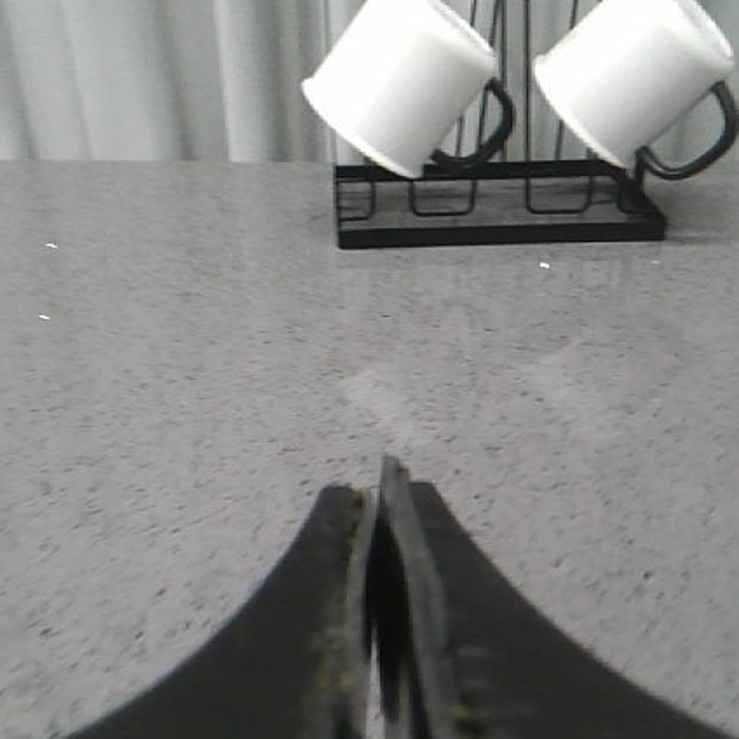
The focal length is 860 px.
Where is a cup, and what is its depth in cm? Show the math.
Location: (408, 67)
Edge pixels: (367, 155), (470, 27)
Span in pixels = √((470 − 367)² + (155 − 27)²) = 164 px
Actual span ≈ 9.2 cm
Distance = focal length × actual span ÷ span in pixels = 860 × 9.2 ÷ 164 = 48.2 cm
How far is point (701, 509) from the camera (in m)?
0.355
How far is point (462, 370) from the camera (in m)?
0.445
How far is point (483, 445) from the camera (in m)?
0.389
